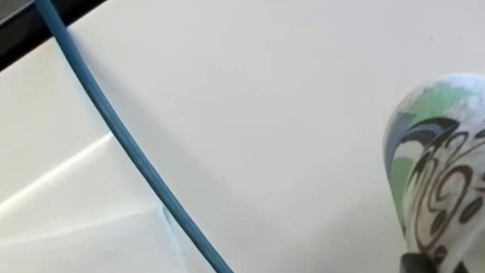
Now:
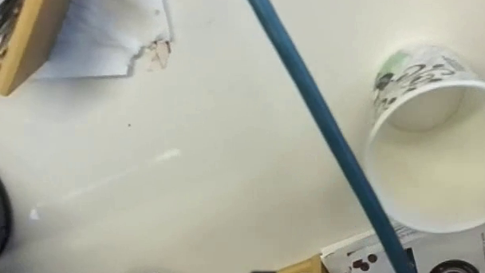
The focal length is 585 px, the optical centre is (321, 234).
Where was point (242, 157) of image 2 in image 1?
out of view
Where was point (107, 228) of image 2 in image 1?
out of view
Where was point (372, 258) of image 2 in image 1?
out of view
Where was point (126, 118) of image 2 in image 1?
out of view
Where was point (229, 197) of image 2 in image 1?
out of view
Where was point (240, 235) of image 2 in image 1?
out of view
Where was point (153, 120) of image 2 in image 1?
out of view
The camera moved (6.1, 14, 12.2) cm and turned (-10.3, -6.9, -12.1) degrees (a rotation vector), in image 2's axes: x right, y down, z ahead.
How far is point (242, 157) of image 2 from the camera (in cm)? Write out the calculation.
Same point in image 1: out of view, so can't triangulate
Depth ~ 42.7 cm
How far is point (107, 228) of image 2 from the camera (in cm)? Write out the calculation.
Same point in image 1: out of view, so can't triangulate
Depth ~ 46.1 cm
